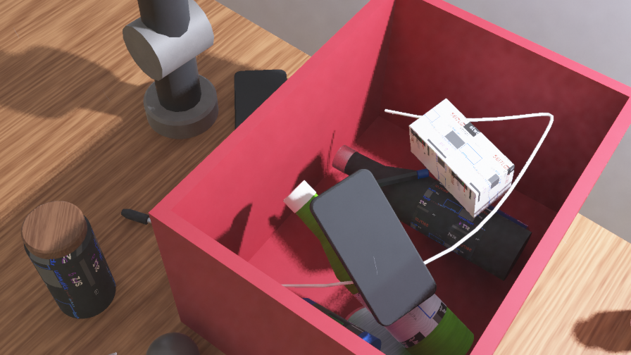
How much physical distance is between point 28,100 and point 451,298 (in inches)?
24.64

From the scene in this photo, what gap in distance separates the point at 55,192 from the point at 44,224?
21.1 centimetres

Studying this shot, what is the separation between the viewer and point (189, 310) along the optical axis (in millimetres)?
738

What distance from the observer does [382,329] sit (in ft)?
2.456

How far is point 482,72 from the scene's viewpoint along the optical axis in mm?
804

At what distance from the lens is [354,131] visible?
3.015ft

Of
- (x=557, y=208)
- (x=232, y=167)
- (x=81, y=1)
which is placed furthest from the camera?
(x=81, y=1)

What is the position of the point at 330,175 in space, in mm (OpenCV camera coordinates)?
(19, -2, 909)

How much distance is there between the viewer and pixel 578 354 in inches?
30.62

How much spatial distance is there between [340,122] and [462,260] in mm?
220

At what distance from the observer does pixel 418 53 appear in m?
0.846

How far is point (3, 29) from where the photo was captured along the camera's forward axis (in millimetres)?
1058

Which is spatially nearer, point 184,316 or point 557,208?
point 184,316

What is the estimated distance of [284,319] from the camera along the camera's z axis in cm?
58.3

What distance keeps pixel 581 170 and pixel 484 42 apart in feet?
0.616

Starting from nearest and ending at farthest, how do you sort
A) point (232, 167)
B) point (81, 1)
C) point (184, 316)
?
point (232, 167)
point (184, 316)
point (81, 1)

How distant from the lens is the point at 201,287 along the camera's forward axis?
2.169 feet

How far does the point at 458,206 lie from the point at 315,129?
0.593 ft

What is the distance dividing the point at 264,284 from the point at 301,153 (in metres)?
0.256

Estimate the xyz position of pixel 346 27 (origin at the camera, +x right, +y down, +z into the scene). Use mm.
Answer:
(33, -160, 756)

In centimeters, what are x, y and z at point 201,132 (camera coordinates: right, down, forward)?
(-15.2, -5.9, 94.2)

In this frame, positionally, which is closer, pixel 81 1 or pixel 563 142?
pixel 563 142
